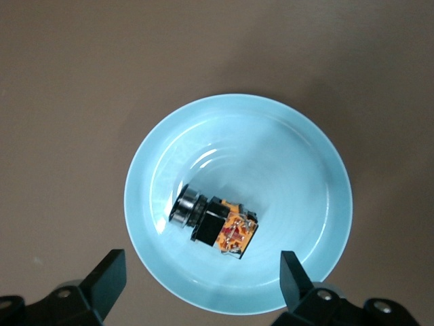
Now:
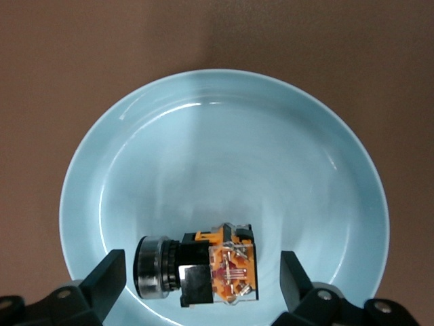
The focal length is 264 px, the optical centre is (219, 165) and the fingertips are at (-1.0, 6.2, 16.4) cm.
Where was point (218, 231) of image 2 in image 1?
[235, 206]
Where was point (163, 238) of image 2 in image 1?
[200, 191]
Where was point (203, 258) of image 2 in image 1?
[222, 217]
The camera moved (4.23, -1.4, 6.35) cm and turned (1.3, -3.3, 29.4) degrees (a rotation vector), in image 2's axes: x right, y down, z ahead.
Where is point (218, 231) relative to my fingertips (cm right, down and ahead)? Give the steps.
In image 1: (235, 206)
Lens distortion: small
Without the rotation = (235, 206) rotated by (-1.3, 3.3, -29.4) degrees = (270, 195)
Disparity in x = 270 − 218 = 52 px
Pixels from centre = 270 − 219 = 51 px
Depth = (focal length × move right − pixels from centre × move ahead) / disparity = (264 × 4.23 − 51 × 6.35) / 52 = (1116.72 − 323.85) / 52 = 792.87 / 52 = 15.2 cm
Right of the camera = (x − centre x) × depth / focal length = (218 − 219) × 15.2 / 264 = -0.1 cm
Down from the camera = (y − centre y) × depth / focal length = (231 − 165) × 15.2 / 264 = 3.8 cm
Offset = (right, down, depth) − fingertips = (-0.1, 3.8, 15.2) − (-1.0, 6.2, 16.4) = (0.9, -2.4, -1.2) cm
Is that point where the fingertips would close? no
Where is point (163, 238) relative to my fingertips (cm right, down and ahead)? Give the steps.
In image 1: (200, 191)
Lens distortion: small
Without the rotation = (200, 191) rotated by (-1.3, 3.3, -29.4) degrees = (231, 199)
Disparity in x = 231 − 163 = 68 px
Pixels from centre = 231 − 219 = 12 px
Depth = (focal length × move right − pixels from centre × move ahead) / disparity = (264 × 4.23 − 12 × 6.35) / 68 = (1116.72 − 76.2) / 68 = 1040.52 / 68 = 15.3 cm
Right of the camera = (x − centre x) × depth / focal length = (163 − 219) × 15.3 / 264 = -3.2 cm
Down from the camera = (y − centre y) × depth / focal length = (238 − 165) × 15.3 / 264 = 4.2 cm
Offset = (right, down, depth) − fingertips = (-3.2, 4.2, 15.3) − (-1.0, 6.2, 16.4) = (-2.2, -2.0, -1.1) cm
Is that point where the fingertips would close? no
